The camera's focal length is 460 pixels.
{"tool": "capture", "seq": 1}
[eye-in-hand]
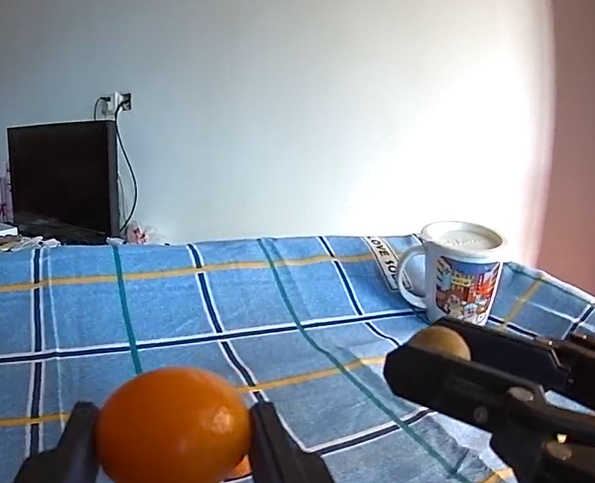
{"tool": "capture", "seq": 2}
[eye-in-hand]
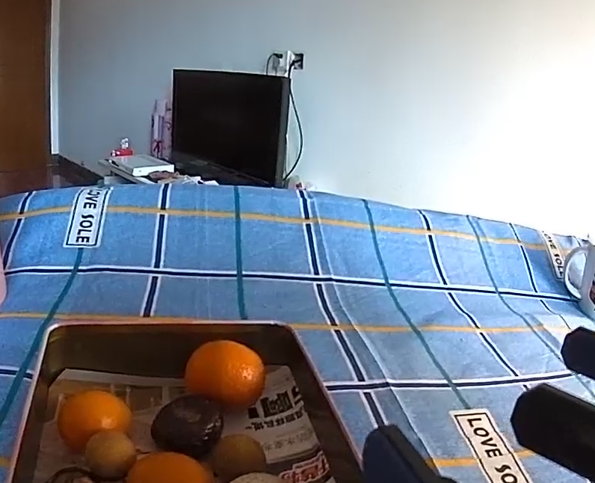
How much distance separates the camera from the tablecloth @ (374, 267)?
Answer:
48.1 centimeters.
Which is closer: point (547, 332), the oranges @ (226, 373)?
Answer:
The oranges @ (226, 373).
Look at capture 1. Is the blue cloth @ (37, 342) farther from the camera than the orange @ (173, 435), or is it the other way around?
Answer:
The blue cloth.
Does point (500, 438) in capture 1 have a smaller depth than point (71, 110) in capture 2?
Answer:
Yes.
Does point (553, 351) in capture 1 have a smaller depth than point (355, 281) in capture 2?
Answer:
Yes.
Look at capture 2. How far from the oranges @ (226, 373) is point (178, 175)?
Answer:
196.3 centimeters.
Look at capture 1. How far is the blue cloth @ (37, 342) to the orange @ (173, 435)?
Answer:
28.9 centimeters.
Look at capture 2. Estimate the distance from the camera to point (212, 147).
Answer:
199.6 centimeters.
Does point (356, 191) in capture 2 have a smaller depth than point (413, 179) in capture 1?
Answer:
No.
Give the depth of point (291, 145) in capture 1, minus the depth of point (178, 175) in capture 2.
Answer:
-72.6 centimeters.
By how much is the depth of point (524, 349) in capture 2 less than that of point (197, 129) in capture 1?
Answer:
111.2 centimeters.
